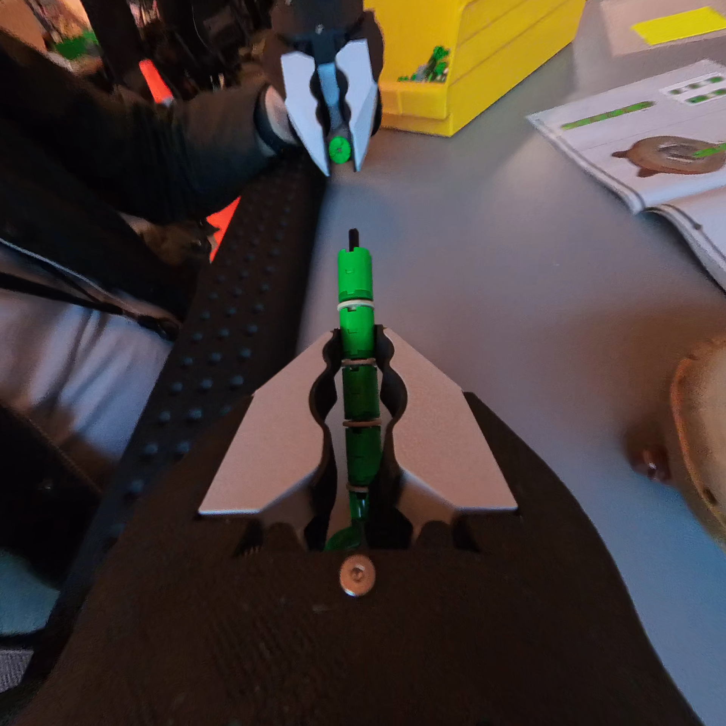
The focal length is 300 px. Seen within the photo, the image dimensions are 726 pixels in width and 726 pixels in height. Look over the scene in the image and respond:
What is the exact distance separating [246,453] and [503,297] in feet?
0.648

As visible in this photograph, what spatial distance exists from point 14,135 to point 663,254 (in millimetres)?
504

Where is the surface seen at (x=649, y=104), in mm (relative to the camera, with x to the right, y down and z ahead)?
(275, -249, 293)

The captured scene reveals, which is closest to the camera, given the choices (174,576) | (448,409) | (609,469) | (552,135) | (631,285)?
(174,576)

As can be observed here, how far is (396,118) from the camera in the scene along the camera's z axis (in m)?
0.372

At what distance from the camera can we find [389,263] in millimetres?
257

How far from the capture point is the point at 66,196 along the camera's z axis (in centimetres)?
28.1

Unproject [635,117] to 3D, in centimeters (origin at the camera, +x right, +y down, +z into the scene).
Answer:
(25.6, -23.1, 28.7)

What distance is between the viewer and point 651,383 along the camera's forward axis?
16.0cm

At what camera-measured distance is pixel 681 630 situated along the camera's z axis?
4.43 inches

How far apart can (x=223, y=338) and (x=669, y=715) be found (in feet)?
0.786

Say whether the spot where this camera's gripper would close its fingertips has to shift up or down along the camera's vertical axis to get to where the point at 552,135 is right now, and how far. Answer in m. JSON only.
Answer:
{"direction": "up", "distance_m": 0.212}

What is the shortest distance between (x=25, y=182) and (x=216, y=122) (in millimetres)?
203

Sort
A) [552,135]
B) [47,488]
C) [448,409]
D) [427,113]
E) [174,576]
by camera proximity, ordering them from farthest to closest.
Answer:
[427,113]
[552,135]
[47,488]
[448,409]
[174,576]

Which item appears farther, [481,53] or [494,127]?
[494,127]

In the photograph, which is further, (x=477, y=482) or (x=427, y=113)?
(x=427, y=113)

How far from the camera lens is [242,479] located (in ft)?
0.230

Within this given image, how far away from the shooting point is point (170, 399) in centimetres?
20.3

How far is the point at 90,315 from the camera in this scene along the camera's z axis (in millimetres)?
290

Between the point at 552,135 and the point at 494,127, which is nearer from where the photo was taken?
the point at 552,135

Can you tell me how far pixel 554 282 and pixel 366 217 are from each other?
0.180m

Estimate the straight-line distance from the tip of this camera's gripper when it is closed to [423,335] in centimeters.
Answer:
7.1

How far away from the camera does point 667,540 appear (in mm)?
127

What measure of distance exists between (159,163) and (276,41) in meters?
0.237

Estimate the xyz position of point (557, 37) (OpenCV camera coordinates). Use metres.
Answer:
(0.240, -0.403, 0.377)

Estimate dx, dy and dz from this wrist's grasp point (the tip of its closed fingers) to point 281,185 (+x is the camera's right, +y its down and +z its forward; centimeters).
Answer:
(-8.7, -18.0, 17.9)

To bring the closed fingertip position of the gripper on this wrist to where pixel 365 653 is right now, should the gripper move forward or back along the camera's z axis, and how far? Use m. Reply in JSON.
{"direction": "back", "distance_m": 0.111}
